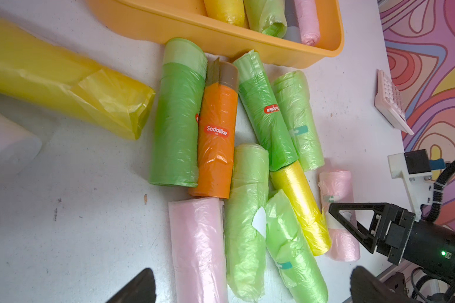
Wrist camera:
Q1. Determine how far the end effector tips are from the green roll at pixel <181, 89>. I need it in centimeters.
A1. 17.9 cm.

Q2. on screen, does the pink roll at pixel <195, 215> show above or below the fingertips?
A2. Above.

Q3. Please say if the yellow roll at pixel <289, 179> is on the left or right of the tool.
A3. Right.

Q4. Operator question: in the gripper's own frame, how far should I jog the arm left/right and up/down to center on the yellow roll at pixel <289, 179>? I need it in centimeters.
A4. 5.3 cm to the right / 4.5 cm down.

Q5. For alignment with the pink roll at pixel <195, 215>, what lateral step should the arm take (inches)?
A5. 2.0 in to the left.

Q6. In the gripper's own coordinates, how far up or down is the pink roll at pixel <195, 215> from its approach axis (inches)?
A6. 1.3 in down.

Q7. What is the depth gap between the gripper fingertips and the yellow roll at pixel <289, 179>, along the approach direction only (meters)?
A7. 0.168 m.

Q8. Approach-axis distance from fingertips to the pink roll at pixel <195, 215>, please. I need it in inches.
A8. 3.3 in.

